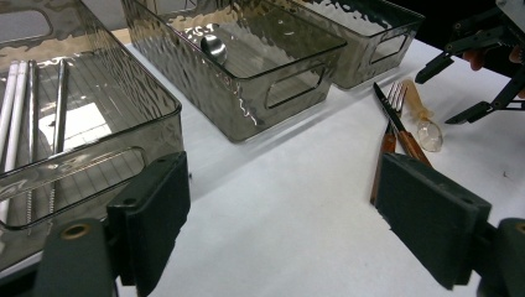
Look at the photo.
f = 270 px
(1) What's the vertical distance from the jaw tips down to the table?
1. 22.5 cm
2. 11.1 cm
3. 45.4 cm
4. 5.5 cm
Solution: 2
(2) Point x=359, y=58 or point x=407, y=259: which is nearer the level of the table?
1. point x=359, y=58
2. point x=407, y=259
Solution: 2
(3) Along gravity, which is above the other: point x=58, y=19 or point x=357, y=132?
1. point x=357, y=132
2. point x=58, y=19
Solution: 2
